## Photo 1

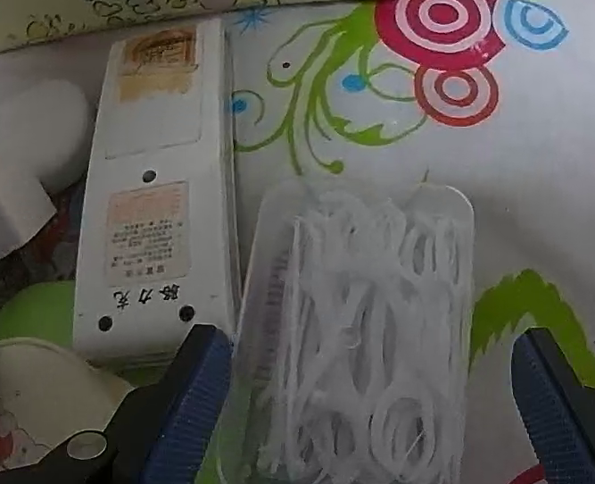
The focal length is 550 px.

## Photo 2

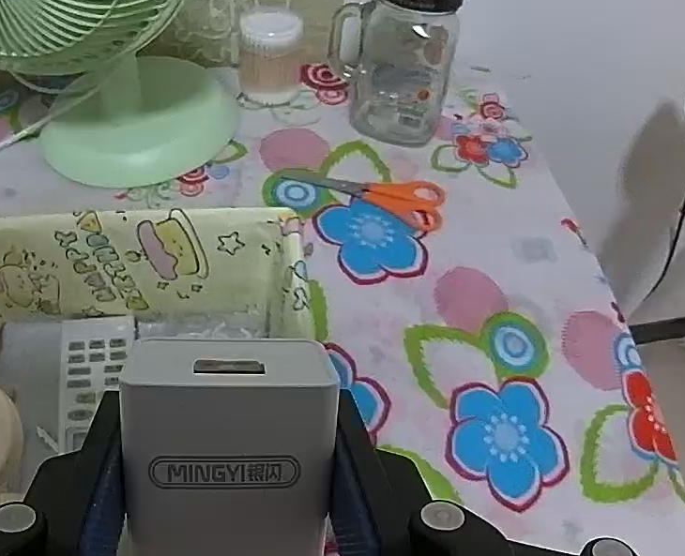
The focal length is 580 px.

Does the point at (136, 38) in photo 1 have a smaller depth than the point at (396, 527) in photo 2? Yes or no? no
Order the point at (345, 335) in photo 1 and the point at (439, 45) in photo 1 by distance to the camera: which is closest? the point at (345, 335) in photo 1
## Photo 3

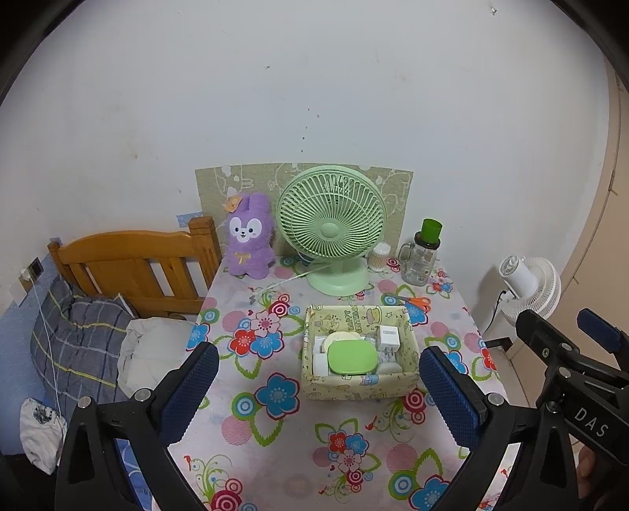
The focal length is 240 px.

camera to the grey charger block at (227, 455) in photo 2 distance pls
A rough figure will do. ~10 centimetres
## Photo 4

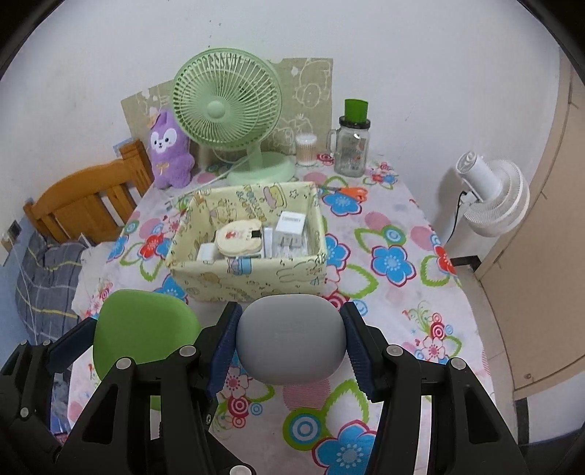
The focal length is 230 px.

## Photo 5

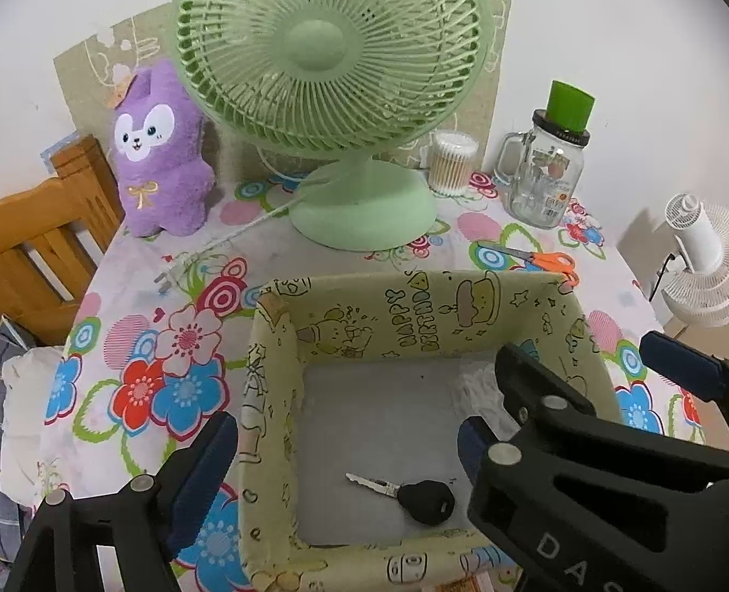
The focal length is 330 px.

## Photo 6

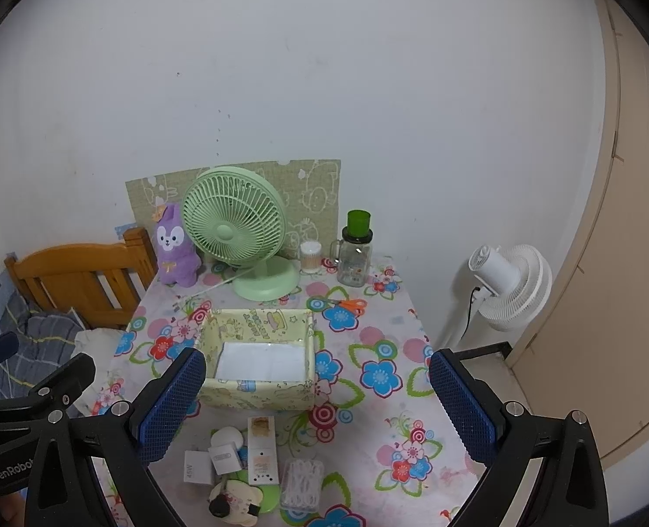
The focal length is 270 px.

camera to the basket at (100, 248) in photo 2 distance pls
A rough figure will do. ~28 centimetres
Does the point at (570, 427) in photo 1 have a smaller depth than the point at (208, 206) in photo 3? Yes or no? yes
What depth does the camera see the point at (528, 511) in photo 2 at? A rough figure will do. ~30 centimetres
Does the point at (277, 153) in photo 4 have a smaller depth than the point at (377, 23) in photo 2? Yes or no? no
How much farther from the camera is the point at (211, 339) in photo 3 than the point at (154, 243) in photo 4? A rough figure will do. 8 centimetres
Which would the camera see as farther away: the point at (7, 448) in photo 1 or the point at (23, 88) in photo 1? the point at (23, 88) in photo 1
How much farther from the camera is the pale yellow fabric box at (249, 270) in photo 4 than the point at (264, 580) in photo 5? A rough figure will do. 16 centimetres
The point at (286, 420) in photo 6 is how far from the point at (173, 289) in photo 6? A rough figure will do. ~48 centimetres
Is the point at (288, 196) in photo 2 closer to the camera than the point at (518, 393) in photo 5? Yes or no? no
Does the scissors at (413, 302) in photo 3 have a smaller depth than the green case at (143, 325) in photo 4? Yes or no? no
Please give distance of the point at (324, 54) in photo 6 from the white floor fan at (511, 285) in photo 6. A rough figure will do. ~80 centimetres
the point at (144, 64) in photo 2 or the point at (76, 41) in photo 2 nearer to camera the point at (76, 41) in photo 2
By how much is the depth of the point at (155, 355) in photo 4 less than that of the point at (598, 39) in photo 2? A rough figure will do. 49 centimetres
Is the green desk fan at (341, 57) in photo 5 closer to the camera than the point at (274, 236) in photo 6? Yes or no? yes
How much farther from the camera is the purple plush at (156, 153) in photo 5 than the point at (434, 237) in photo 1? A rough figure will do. 14 centimetres
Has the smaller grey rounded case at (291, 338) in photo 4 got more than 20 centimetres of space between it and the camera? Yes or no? no
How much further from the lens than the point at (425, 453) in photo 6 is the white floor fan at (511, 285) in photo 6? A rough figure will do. ~33 centimetres
